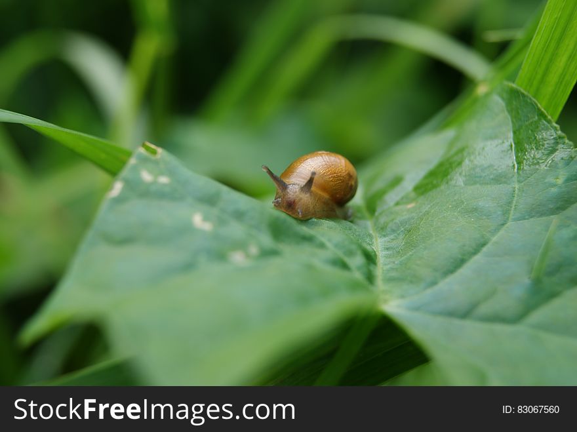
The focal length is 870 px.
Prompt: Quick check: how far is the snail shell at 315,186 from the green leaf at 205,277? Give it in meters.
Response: About 0.049 m.

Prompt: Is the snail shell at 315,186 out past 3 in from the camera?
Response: Yes.

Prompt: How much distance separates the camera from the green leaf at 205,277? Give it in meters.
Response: About 0.104 m.

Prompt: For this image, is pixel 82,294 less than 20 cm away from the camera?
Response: Yes.

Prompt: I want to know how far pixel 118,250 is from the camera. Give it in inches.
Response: About 4.1 in.

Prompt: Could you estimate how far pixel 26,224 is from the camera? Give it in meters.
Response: About 0.220 m.

